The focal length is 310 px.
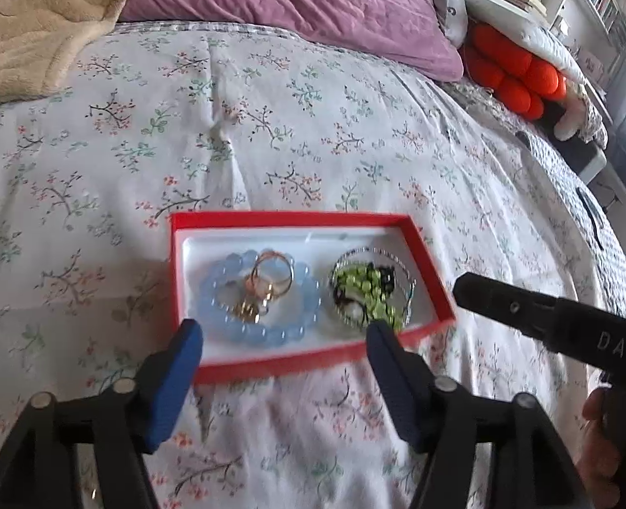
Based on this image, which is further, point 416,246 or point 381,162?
point 381,162

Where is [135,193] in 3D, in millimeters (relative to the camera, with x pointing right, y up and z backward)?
(-142, 49, -212)

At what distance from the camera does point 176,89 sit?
10.55 inches

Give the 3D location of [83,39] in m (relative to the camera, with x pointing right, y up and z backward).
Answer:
(-0.288, 0.281, -0.232)

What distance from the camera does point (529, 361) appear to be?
0.27m

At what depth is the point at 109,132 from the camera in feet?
0.80

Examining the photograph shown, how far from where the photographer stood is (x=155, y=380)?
0.07m

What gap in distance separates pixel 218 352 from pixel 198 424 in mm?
55

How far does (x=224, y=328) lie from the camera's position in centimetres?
15.5

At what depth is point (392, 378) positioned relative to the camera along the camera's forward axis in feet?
0.29

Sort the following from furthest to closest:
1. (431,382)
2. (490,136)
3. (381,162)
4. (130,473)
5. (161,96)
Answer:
1. (490,136)
2. (381,162)
3. (161,96)
4. (431,382)
5. (130,473)

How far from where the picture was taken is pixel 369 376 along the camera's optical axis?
0.692 feet

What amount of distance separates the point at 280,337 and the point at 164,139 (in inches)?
8.94

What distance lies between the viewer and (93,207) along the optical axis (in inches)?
7.60

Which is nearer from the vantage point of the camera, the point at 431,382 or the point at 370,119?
the point at 431,382

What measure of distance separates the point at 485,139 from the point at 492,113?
185 mm

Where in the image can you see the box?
[295,367]

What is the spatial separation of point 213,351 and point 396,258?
149 mm
